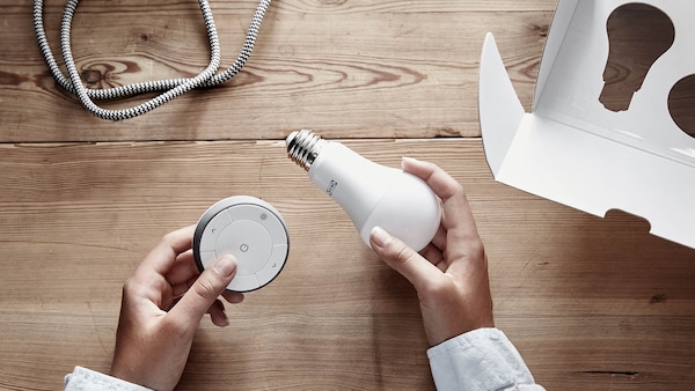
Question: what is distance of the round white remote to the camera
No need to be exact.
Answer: 75 cm

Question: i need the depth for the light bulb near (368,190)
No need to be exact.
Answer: 74 cm

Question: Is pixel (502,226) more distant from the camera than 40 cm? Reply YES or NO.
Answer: YES

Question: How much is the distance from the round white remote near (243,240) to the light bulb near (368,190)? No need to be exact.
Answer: 9 cm

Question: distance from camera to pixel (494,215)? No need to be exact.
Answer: 82 cm

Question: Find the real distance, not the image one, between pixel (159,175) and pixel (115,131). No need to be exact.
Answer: 5 cm

